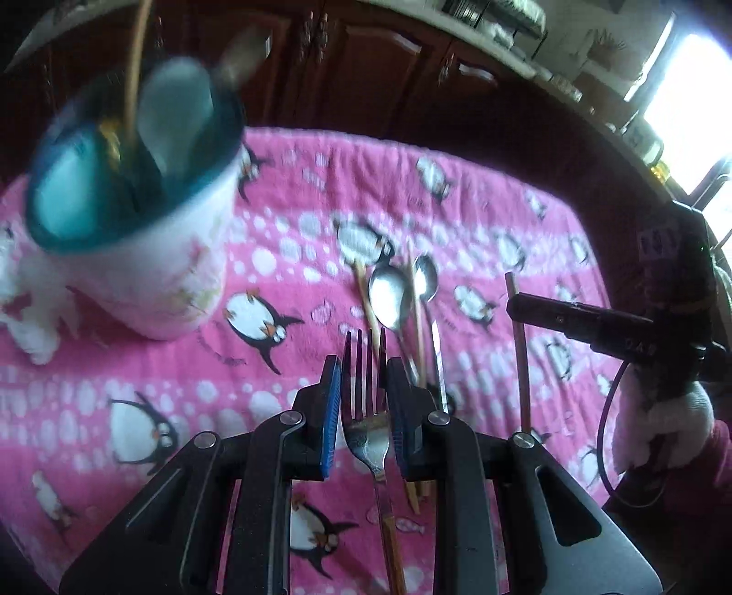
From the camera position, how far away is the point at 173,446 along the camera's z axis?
0.396ft

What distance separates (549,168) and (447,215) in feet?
2.682

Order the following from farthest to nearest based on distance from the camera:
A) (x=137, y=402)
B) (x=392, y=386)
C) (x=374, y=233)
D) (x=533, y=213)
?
(x=533, y=213), (x=374, y=233), (x=137, y=402), (x=392, y=386)

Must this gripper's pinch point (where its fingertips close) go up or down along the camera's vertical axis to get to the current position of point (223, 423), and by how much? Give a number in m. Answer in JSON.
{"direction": "down", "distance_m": 0.038}

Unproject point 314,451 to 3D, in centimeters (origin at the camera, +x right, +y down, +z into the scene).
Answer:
(-1.3, 4.3, 7.0)

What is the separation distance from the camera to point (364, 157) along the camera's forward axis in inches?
9.37

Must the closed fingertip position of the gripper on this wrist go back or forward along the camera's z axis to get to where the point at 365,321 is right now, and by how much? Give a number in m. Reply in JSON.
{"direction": "forward", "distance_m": 0.077}

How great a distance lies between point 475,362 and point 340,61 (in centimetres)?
81.7

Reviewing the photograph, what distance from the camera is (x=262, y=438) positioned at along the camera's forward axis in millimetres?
70

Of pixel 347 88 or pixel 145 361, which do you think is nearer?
pixel 145 361

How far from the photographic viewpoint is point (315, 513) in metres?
0.128

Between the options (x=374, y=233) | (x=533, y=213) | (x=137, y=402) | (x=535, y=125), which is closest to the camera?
(x=137, y=402)

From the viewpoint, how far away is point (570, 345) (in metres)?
0.270

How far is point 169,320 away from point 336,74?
0.813 metres

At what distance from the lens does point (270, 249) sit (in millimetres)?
212

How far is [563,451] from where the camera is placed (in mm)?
193

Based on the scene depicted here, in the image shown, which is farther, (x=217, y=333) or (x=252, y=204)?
(x=252, y=204)

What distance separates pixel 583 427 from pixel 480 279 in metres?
0.210

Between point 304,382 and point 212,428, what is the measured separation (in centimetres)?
6.6

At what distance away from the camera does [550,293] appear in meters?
0.310

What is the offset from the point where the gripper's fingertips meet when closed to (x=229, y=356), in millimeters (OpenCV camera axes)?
(-84, 2, 32)

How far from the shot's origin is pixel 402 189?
25.6 cm

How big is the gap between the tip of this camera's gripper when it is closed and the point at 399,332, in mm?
87

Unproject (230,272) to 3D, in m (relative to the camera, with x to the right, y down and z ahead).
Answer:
(-0.098, -0.020, 0.193)

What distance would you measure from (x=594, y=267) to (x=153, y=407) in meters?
0.594

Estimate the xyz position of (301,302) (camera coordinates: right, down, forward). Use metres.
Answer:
(-0.043, 0.002, 0.199)

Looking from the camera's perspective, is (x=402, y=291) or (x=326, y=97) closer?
(x=402, y=291)
